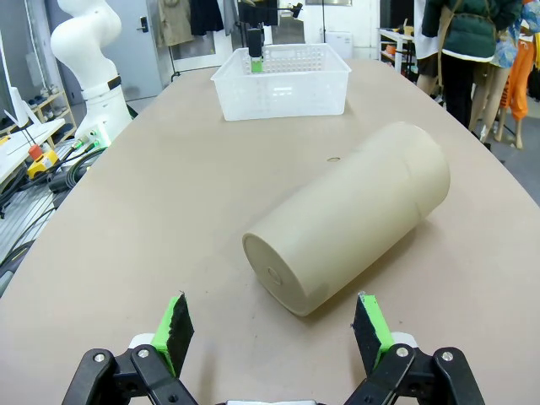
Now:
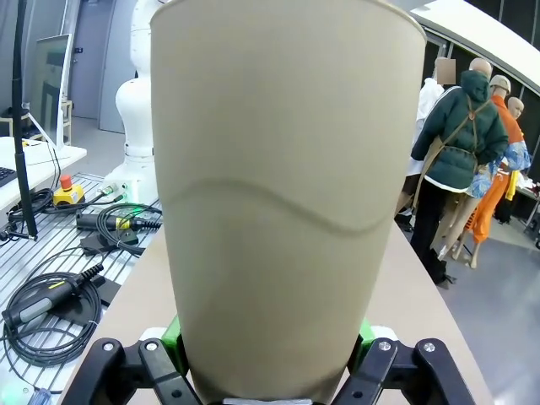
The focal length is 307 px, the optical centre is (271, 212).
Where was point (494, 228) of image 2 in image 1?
[532, 105]
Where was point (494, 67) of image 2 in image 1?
out of view
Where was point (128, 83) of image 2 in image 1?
[61, 26]
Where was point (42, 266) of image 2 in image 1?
[19, 240]
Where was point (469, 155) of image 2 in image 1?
[484, 20]
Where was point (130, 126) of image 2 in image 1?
[77, 69]
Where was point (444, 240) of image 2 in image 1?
[481, 122]
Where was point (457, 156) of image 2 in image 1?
[471, 22]
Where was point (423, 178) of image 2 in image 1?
[441, 53]
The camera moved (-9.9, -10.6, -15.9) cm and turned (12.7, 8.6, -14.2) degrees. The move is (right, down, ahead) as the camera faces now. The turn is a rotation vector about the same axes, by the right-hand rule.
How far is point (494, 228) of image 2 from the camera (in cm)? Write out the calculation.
Match in image 1: (532, 105)
Lens distortion: too large to triangulate
Depth ≈ 368.9 cm
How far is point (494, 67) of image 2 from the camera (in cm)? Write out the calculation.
Match in image 1: out of view, so can't triangulate
Depth ≈ 314.1 cm
